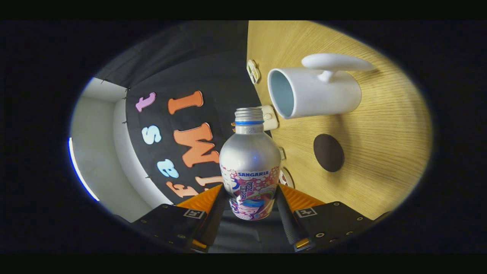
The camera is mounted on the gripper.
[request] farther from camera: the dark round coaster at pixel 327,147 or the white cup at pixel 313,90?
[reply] the dark round coaster
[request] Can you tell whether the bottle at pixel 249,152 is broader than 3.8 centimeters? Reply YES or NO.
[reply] YES
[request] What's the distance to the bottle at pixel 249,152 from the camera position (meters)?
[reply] 0.104 meters
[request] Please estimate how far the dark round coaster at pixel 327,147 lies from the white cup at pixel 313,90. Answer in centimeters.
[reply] 15.3 centimeters
